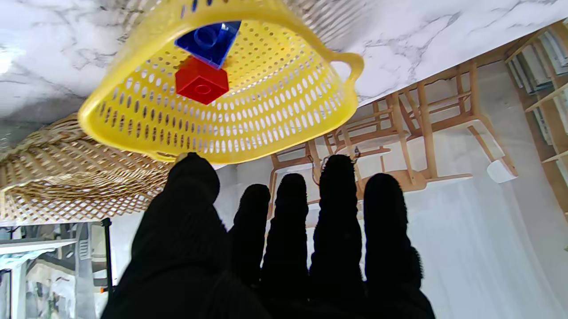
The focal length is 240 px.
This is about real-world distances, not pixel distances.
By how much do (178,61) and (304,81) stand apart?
0.356 ft

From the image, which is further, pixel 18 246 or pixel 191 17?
pixel 18 246

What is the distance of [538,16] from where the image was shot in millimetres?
220

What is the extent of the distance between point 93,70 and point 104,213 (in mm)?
343

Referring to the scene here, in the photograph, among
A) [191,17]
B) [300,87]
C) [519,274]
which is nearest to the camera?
[191,17]

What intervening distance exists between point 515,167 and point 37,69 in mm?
776

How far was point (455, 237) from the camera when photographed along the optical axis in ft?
1.748

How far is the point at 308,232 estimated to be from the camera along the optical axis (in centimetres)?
65.4

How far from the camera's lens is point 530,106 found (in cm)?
51.6

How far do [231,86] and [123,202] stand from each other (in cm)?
35.5

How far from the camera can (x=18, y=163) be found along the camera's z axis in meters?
0.220

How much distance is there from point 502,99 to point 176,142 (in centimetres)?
68.4

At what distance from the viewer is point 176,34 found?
0.095 meters

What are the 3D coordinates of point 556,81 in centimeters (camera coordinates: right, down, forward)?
(58.9, -18.7, 50.0)

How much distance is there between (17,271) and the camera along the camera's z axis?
8.537 ft

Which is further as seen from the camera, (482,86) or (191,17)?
(482,86)

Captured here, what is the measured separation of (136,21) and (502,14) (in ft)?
0.996

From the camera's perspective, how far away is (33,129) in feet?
0.847

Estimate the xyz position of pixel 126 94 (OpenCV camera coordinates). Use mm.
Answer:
(-115, -57, 181)

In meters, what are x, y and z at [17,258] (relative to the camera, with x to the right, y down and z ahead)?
(-1.625, 0.556, 1.471)

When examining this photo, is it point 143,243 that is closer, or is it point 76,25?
point 143,243

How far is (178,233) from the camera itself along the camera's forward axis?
0.061m

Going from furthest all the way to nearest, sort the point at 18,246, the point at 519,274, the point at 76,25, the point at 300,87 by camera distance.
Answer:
the point at 18,246 → the point at 519,274 → the point at 300,87 → the point at 76,25
